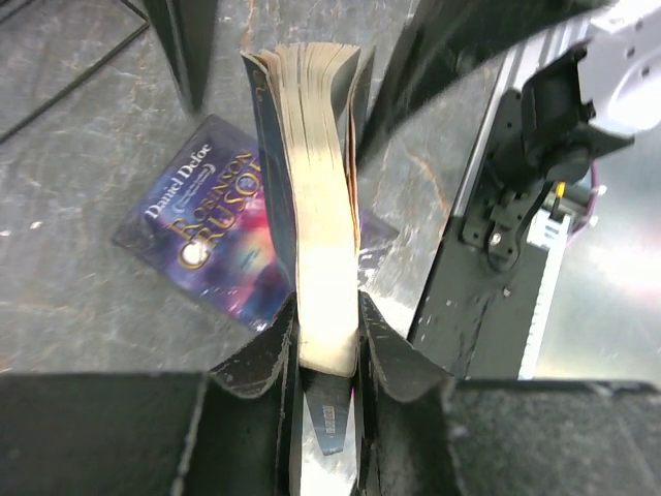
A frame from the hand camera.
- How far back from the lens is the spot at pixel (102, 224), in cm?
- 36.6 centimeters.
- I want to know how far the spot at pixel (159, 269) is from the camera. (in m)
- Maybe 0.350 meters.
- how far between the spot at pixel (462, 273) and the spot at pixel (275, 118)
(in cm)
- 31.5 centimeters or so.
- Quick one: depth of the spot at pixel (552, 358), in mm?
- 409 millimeters or so.
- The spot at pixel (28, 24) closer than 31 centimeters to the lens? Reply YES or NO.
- NO
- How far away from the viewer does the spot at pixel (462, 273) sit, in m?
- Somewhere near 0.412 meters.
